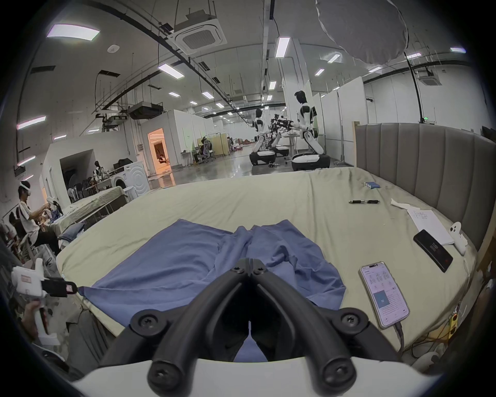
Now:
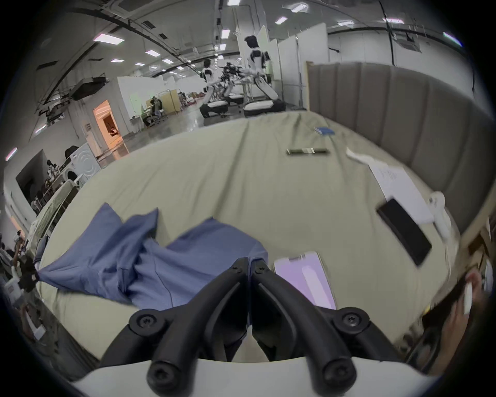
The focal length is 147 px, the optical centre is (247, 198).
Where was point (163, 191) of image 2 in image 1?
[255, 219]
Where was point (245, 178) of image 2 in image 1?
[325, 217]
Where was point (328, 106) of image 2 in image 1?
[373, 163]
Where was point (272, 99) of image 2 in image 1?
[318, 153]
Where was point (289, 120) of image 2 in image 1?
[343, 175]
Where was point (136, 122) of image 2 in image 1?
[186, 157]
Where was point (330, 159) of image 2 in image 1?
[379, 206]
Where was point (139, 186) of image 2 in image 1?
[224, 212]
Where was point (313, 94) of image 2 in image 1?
[360, 152]
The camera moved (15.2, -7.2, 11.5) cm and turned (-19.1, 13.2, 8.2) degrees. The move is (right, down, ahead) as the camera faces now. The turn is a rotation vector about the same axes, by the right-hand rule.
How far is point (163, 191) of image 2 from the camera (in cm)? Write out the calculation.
Match in image 1: (255, 219)
Lens distortion: too large to triangulate
Depth by eye: about 38.2 cm
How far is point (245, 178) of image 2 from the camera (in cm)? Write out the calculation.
Match in image 1: (325, 217)
Lens distortion: too large to triangulate
Depth by eye: about 36.6 cm
